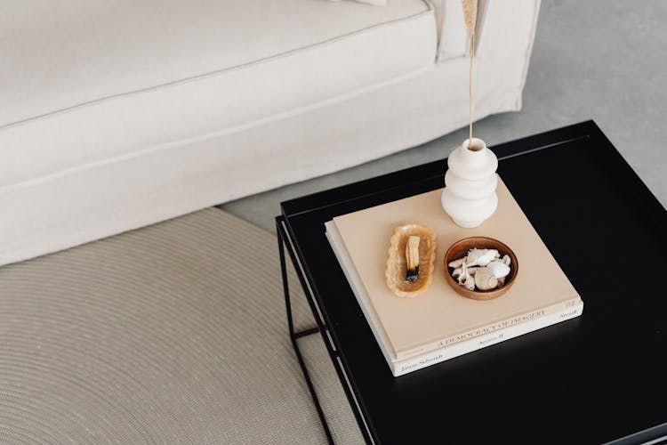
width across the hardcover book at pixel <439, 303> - 24 cm.
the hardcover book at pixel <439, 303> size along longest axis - 35 cm.
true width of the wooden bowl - 11 cm.
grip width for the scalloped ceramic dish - 7 cm.
